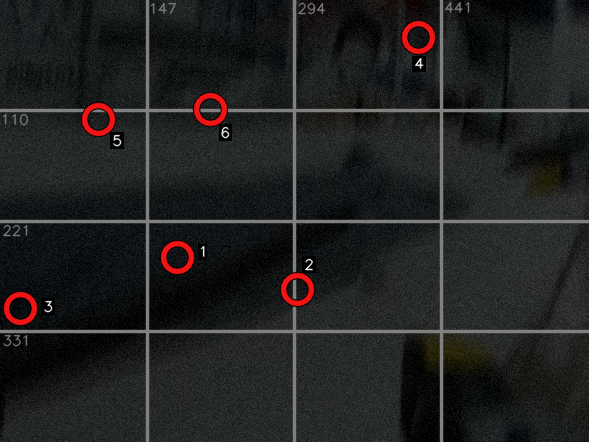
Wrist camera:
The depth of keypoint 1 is 0.26 m.
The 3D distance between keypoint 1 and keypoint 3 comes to 0.12 m.
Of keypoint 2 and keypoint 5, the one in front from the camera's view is keypoint 2.
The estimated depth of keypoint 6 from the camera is 2.37 m.
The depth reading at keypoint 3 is 0.18 m.
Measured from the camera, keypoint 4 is 3.87 m away.
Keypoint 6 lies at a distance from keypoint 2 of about 2.32 m.
